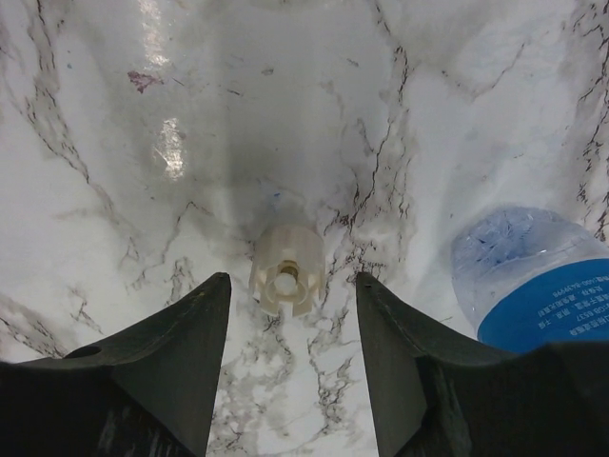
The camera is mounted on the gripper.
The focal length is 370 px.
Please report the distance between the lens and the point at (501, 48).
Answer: 12.7cm.
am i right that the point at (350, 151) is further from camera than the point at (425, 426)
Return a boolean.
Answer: True
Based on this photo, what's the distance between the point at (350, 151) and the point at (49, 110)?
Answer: 10.9cm.
